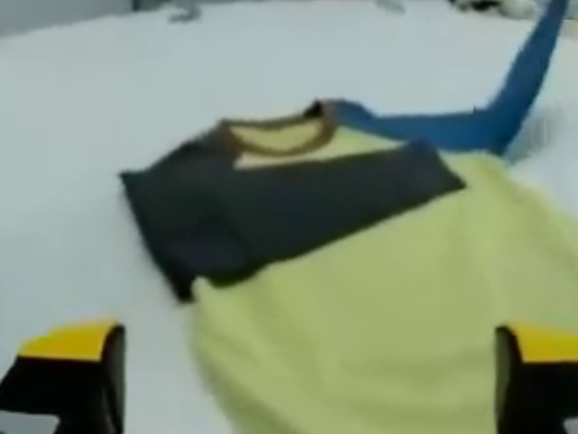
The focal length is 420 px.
Measured from the camera, pixel (340, 48) is 73.0 cm away.
distance from pixel (340, 48) to pixel (4, 367) is roughly 71.7 cm
From where the picture was taken, pixel (356, 192) is about 36.9 cm away.
